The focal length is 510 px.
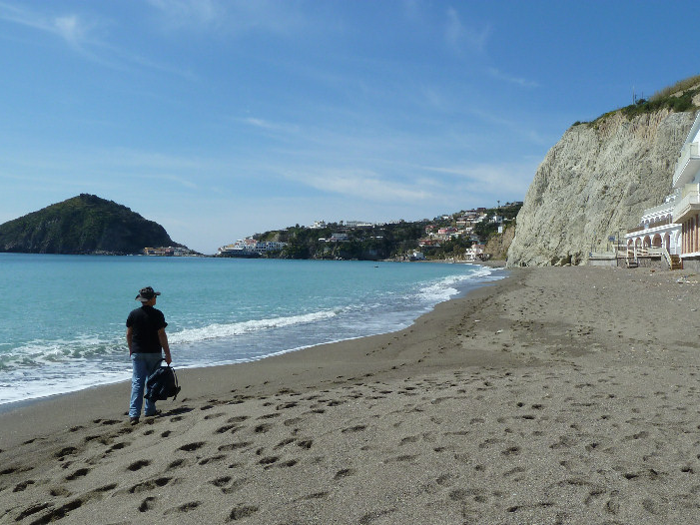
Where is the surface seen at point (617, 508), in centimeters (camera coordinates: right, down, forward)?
(161, 148, 311)

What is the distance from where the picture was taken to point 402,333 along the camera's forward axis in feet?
45.4

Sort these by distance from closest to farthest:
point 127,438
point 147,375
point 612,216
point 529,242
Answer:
point 127,438
point 147,375
point 612,216
point 529,242

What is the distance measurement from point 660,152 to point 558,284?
36431 mm

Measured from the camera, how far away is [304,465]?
3.93 m

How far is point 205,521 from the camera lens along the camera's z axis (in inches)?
125

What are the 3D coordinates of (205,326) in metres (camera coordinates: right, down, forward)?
(-4.83, 2.15, 16.76)

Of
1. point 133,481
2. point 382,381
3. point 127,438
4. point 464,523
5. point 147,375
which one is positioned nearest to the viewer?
point 464,523

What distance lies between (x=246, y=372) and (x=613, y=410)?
6.08m

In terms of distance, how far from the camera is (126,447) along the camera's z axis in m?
4.95

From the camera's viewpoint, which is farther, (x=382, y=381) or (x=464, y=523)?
(x=382, y=381)

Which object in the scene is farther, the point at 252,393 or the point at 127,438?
the point at 252,393

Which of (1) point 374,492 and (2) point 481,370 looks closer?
(1) point 374,492

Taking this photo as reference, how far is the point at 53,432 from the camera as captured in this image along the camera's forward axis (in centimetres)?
580

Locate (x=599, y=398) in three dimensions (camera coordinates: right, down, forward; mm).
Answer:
(2672, 1463, 5527)

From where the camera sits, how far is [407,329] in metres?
14.7

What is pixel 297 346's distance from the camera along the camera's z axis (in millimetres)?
12395

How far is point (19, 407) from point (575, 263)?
213 feet

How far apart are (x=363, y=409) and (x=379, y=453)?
1341mm

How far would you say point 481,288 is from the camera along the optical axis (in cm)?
3073

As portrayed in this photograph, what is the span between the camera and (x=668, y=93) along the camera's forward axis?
63564 mm

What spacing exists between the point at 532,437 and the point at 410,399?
1.69m

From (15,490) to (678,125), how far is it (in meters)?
63.4
